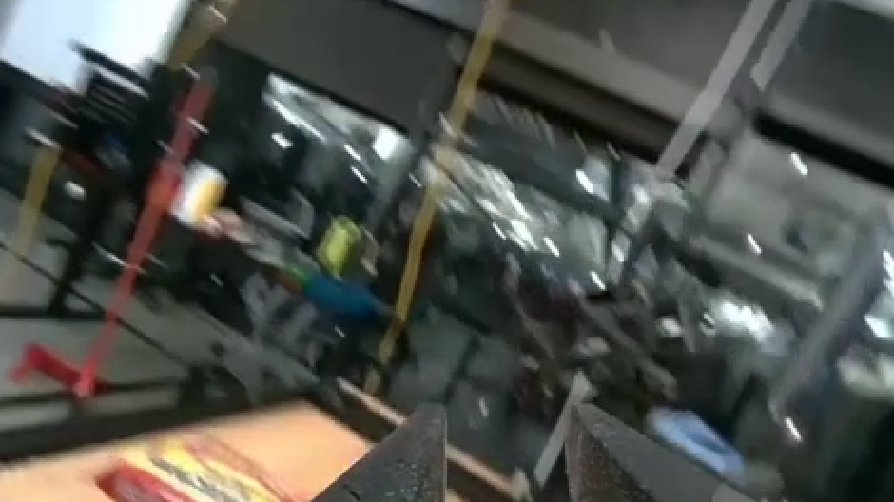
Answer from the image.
end-effector offset to the red-and-yellow Maruchan Roast Beef packet near column 189, row 487:
left by 17 cm, down by 17 cm, forward by 23 cm
